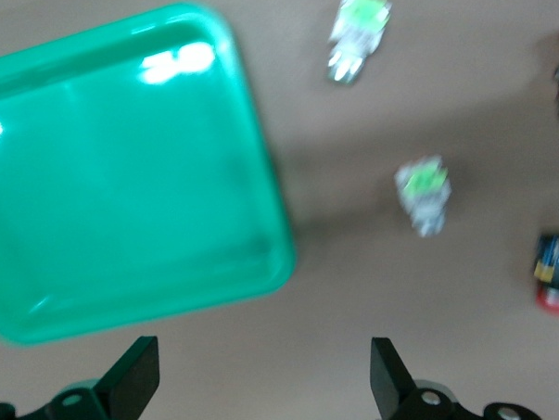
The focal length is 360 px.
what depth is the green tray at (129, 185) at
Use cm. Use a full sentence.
The range from the camera to the green tray at (129, 185) is 36cm.

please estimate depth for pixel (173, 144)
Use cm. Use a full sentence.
The distance from the camera to pixel (173, 144) is 34cm.

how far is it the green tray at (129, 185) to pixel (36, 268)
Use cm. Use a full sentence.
The green tray at (129, 185) and pixel (36, 268) are 15cm apart.

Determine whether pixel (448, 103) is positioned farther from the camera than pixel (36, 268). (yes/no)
no

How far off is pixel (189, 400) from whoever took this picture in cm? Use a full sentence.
The z-distance from the camera to pixel (189, 400) is 45cm.

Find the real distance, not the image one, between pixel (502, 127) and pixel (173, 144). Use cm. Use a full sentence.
A string stretched from pixel (502, 127) to pixel (173, 144) would measure 31cm.

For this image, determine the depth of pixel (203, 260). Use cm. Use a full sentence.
The z-distance from the camera to pixel (203, 260) is 38cm.

